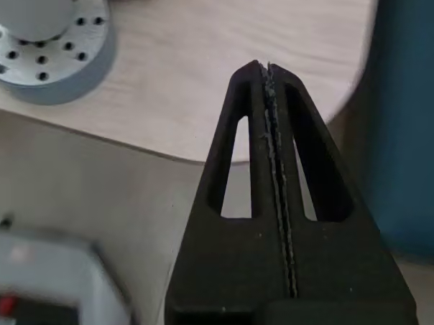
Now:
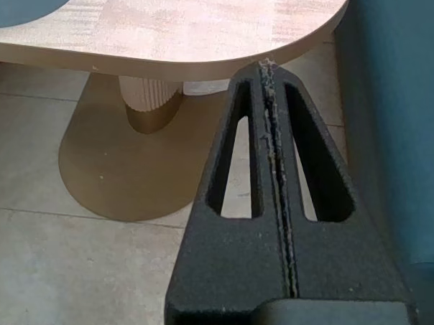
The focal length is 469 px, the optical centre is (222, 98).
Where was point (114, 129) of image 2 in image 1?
hidden
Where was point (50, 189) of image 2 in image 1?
hidden
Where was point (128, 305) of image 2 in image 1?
[143, 170]
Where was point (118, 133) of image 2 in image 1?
hidden
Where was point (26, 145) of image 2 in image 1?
hidden
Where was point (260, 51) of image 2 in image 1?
hidden
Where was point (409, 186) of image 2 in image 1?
[384, 153]
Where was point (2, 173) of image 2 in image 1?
hidden
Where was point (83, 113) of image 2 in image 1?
out of view
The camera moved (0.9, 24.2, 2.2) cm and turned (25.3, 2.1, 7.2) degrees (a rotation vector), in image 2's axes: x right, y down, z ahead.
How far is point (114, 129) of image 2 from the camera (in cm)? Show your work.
In image 1: hidden, so can't triangulate
Estimated depth ≈ 112.0 cm
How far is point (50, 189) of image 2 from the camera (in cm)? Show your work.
In image 1: hidden, so can't triangulate
Estimated depth ≈ 101.8 cm
